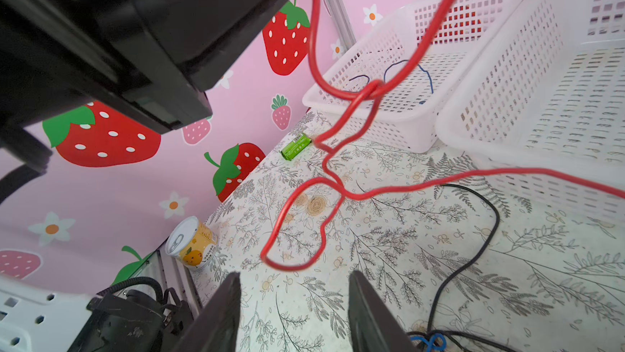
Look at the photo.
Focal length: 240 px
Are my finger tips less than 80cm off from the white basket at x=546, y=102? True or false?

True.

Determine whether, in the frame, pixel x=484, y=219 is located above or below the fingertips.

Above.

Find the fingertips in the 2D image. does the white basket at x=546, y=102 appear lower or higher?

Higher.

